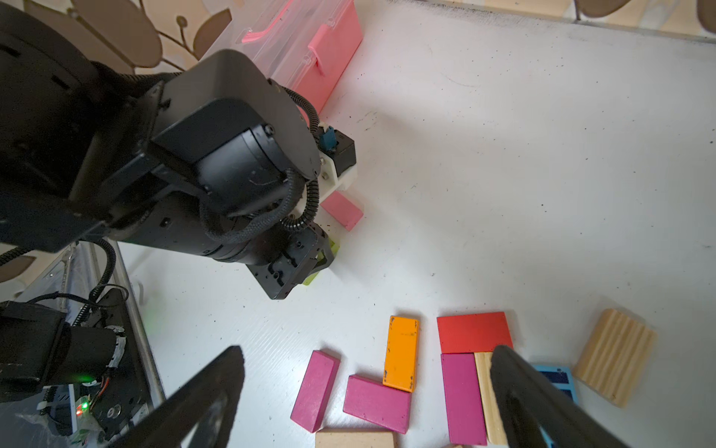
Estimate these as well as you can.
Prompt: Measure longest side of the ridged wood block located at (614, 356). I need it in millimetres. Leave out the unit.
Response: 64

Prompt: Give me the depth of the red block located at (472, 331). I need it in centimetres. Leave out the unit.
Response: 22.8

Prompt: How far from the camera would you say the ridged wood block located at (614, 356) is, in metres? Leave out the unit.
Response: 0.194

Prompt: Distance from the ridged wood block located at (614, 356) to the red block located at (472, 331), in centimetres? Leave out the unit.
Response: 10.2

